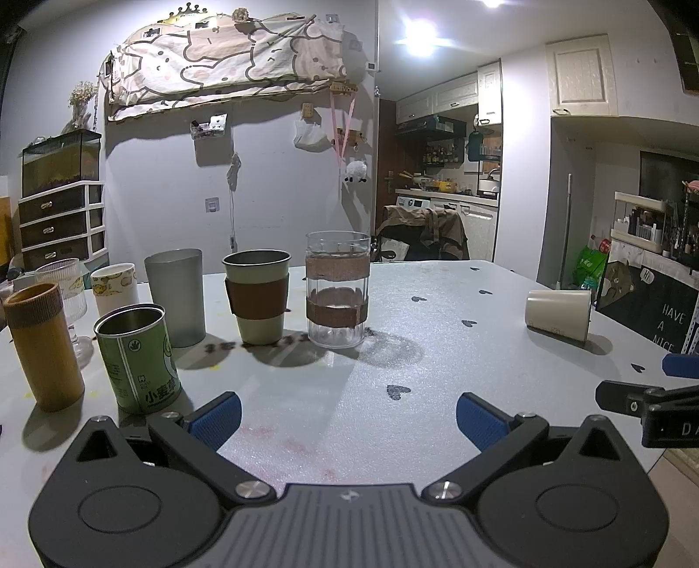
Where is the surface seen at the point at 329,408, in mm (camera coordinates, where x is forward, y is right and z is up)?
(285, -16, -81)

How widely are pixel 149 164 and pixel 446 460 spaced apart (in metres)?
1.345

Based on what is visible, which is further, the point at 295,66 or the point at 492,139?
the point at 492,139

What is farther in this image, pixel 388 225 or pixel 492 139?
pixel 492 139

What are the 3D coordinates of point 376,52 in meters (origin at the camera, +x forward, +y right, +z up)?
(1.061, 0.124, 1.154)

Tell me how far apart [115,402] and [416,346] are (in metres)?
0.355

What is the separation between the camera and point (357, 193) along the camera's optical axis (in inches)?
51.27

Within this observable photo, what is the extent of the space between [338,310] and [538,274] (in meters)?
1.804

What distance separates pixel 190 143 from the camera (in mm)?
1016

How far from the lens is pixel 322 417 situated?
0.275 m

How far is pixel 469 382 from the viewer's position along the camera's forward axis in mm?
324

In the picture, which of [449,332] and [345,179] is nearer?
[449,332]

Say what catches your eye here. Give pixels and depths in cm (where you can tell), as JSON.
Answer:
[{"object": "clear glass", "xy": [337, 288]}, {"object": "green tin", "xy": [137, 359], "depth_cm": 23.7}, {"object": "sleeved cup", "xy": [258, 302], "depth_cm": 36.7}]

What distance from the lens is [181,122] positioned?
3.171 ft

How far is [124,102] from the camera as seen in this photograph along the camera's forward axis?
811 millimetres

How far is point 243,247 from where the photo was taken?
125.2 centimetres

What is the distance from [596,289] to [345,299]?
5.661 feet

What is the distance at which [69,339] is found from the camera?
250 millimetres
